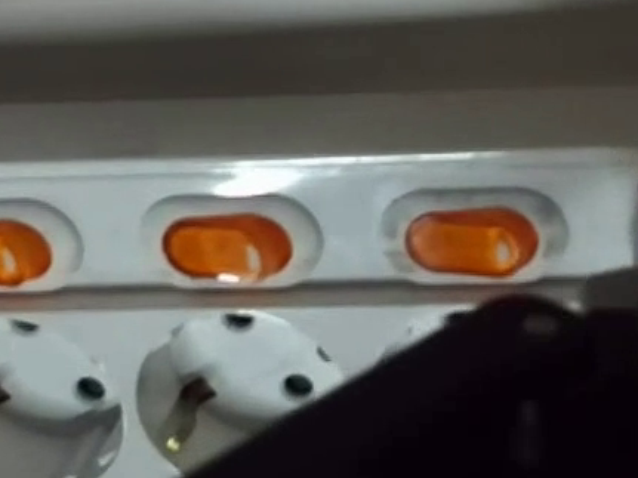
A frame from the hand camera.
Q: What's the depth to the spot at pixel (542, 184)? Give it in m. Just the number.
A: 0.173
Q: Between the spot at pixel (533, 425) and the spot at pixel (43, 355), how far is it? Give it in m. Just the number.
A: 0.130
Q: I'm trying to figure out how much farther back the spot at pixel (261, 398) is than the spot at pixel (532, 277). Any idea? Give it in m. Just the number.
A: 0.040
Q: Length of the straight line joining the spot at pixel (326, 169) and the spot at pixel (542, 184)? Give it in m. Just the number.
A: 0.035
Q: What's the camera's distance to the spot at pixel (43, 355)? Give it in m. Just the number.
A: 0.225
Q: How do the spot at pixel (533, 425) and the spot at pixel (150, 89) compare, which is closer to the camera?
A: spot at pixel (533, 425)
